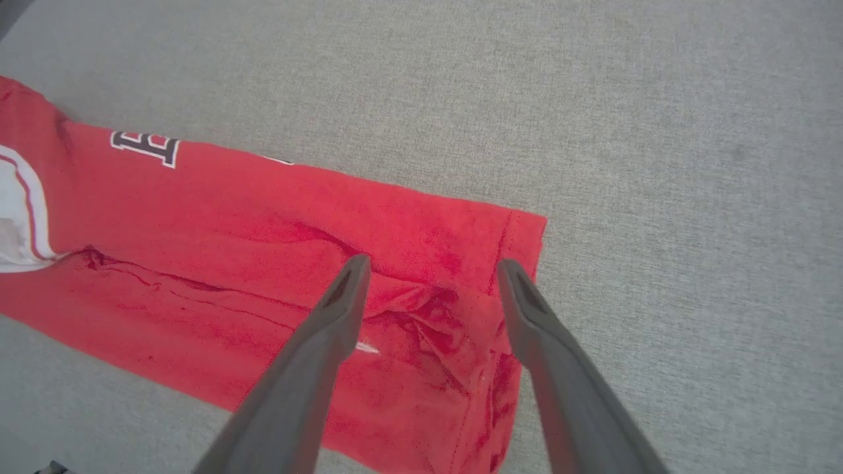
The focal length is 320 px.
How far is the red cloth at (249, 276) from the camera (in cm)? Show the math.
True size ≈ 13.6 cm
Edges: (216, 405), (279, 161)
Size in pixels = sqrt((279 - 216)^2 + (405 - 161)^2) = 252 px
Depth = focal length * true size / size in pixels = 320 * 13.6 / 252 = 17.3 cm
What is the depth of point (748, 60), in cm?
17.7
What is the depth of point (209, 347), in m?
0.173
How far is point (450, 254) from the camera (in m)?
0.157
